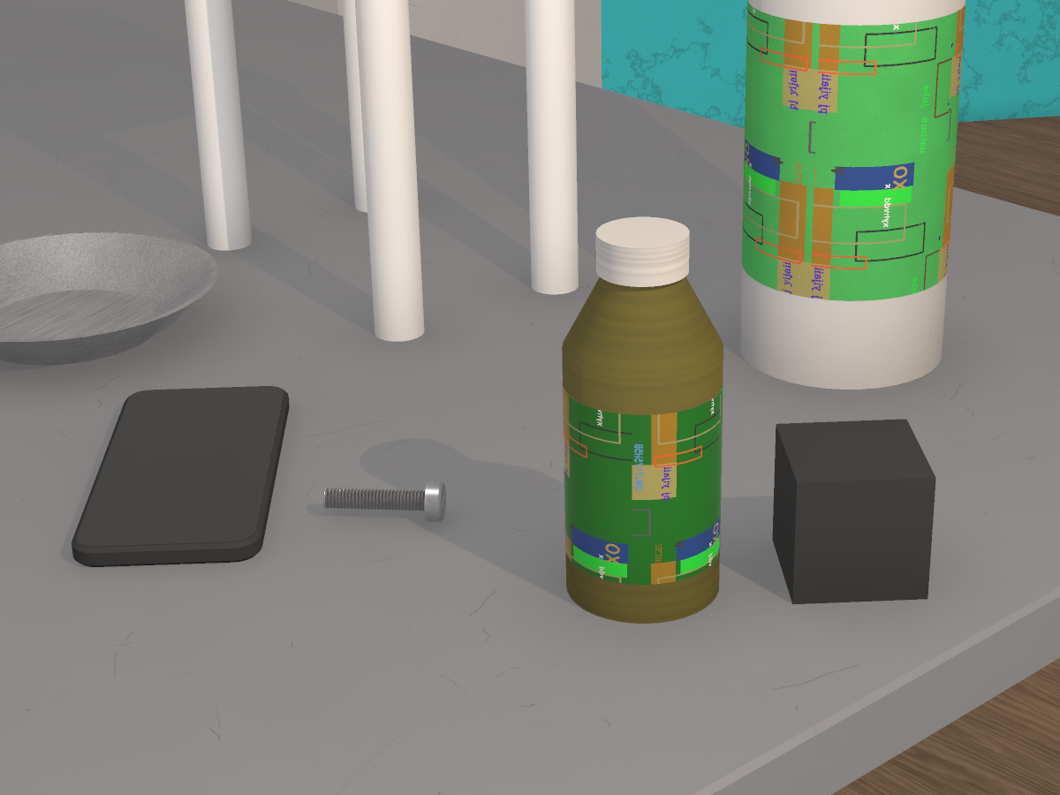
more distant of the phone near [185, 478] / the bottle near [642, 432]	the phone
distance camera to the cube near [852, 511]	662 mm
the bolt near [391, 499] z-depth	735 mm
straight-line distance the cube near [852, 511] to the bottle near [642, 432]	80 mm
